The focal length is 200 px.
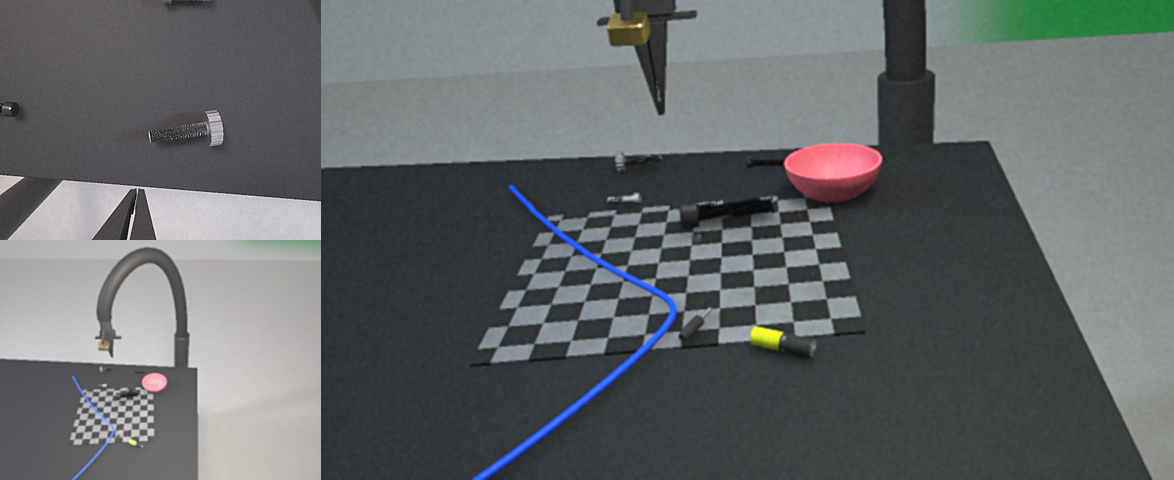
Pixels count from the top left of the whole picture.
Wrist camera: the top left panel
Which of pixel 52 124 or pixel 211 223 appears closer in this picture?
pixel 52 124

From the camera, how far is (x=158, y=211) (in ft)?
3.796

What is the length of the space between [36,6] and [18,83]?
0.063 meters

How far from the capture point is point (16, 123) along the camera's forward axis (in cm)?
17.3

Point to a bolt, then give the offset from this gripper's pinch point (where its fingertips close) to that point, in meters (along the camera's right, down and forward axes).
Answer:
[205,128], offset (0.049, -0.036, 0.041)

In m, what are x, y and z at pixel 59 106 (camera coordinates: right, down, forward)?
(-0.086, -0.012, 0.171)

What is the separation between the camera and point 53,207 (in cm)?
113.8

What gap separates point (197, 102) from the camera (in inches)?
6.82

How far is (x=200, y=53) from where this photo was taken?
16.5 centimetres

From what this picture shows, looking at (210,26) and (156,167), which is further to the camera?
(156,167)

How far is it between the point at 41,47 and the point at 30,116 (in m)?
0.059

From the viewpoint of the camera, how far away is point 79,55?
0.537ft

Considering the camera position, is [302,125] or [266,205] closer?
[302,125]

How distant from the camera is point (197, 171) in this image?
185mm

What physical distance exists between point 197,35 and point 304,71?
0.096m

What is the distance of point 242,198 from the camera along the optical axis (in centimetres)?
115.3

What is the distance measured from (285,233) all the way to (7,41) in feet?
5.099

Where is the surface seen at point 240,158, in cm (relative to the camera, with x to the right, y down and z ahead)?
(7.4, 3.6, 18.4)
